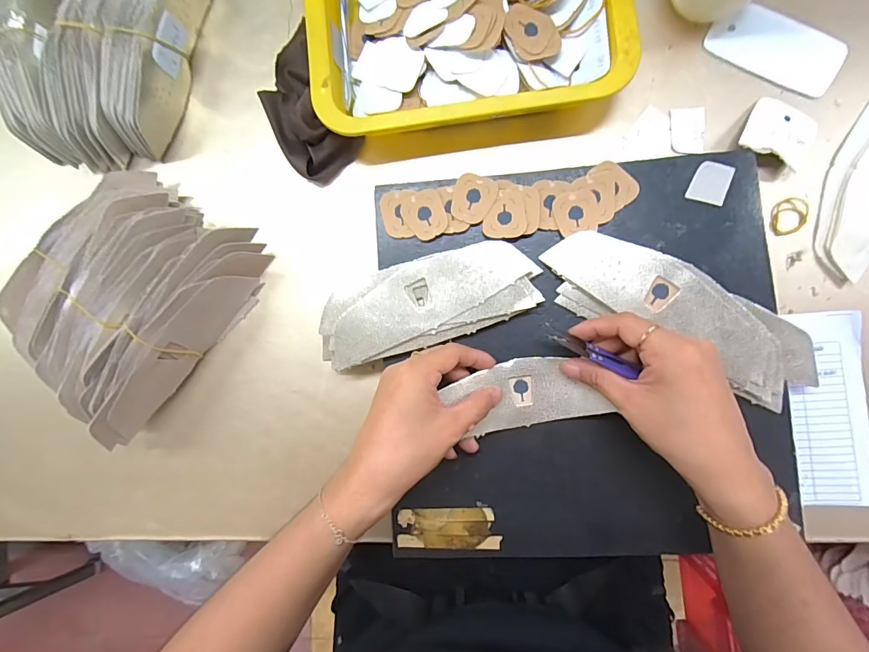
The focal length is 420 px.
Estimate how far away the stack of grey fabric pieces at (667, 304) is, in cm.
31.0
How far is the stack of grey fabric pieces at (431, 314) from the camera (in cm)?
33.1
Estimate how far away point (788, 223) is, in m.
0.334
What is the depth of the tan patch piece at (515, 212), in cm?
33.1
